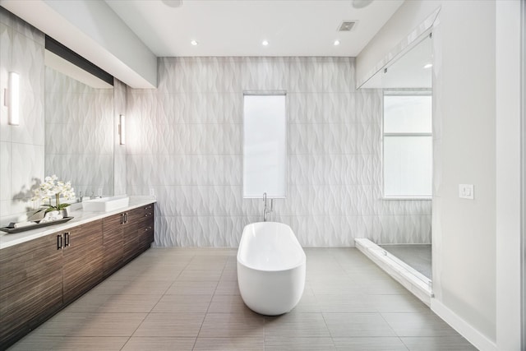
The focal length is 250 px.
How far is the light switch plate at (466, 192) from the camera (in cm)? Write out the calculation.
Edges: (458, 191), (474, 191)
Real size ≈ 12.8 cm
Apparent size = 474 − 458 = 16 px
Distance from the camera = focal length × real size ÷ apparent size = 250 × 12.8 ÷ 16 = 200.0 cm
